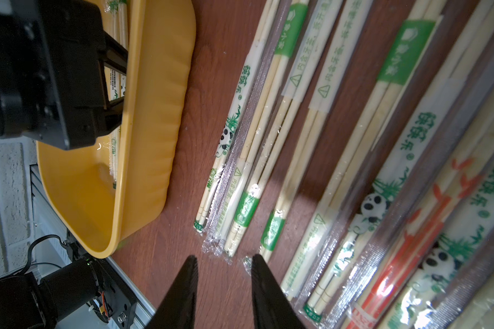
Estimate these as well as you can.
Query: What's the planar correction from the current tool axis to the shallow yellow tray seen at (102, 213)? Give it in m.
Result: left: 0.152m; down: 0.059m
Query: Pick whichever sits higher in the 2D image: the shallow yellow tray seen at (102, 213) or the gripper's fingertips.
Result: the shallow yellow tray seen at (102, 213)
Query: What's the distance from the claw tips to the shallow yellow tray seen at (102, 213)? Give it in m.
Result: 0.195m
